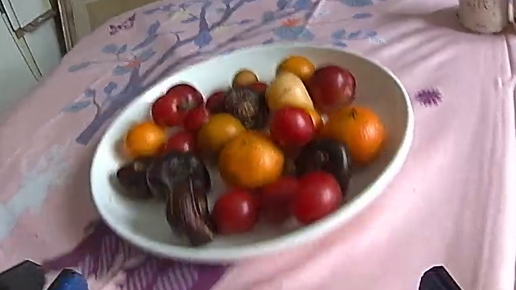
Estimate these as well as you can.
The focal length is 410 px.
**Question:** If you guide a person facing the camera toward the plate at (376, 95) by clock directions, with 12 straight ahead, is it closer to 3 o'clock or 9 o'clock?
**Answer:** 9 o'clock

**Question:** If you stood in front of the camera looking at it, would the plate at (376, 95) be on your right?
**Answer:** no

